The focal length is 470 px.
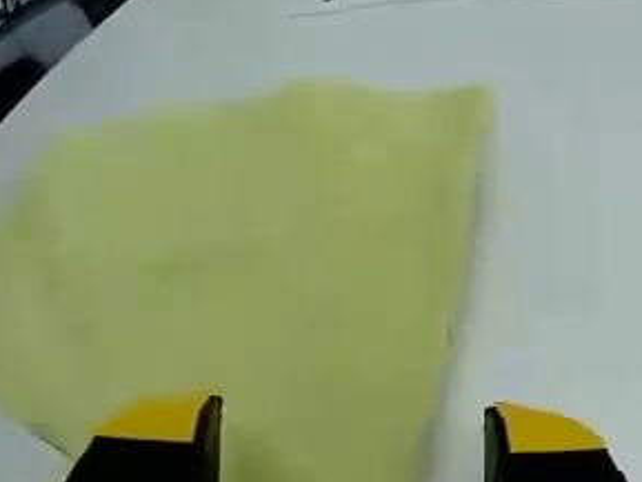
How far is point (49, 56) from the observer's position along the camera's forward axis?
1.916 m

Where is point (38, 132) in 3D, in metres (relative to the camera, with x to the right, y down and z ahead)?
(-0.302, -0.107, 0.423)

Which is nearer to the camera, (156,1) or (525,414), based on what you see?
(525,414)

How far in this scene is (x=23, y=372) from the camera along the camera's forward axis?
0.205 m

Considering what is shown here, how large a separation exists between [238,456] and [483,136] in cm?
16.5

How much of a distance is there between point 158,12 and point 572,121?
21.51 inches

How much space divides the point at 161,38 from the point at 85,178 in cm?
23.6

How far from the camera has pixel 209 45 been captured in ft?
1.257

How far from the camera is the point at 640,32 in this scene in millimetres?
204

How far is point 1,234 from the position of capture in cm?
30.6

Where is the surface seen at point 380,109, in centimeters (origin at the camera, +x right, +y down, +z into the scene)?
(3.0, -6.6, 22.8)

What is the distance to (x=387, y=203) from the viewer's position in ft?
0.615

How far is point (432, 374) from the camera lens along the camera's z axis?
0.139 meters

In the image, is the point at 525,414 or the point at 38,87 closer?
the point at 525,414

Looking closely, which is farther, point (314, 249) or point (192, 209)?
point (192, 209)

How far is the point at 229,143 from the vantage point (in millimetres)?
254

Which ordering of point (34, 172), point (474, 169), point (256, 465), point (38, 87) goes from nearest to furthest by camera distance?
1. point (256, 465)
2. point (474, 169)
3. point (34, 172)
4. point (38, 87)

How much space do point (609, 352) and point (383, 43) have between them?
0.762ft

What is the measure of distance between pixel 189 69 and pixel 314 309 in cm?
27.4

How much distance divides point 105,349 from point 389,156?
15.7 cm

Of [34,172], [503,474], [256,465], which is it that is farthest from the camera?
[34,172]

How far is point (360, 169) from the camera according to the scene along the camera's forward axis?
20.4 centimetres

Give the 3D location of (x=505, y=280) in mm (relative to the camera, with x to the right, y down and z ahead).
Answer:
(63, 15, 152)
